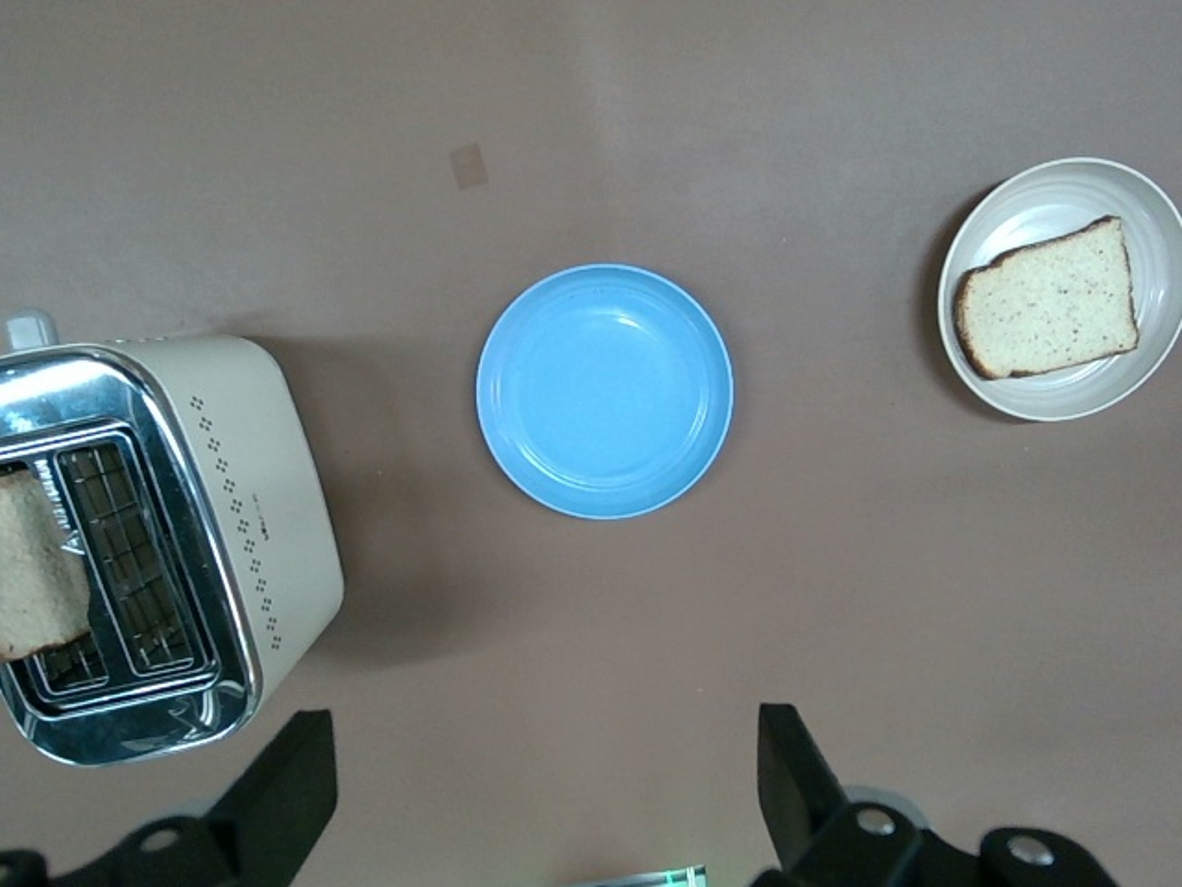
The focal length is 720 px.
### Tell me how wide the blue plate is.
19.8 cm.

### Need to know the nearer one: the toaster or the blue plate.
The toaster.

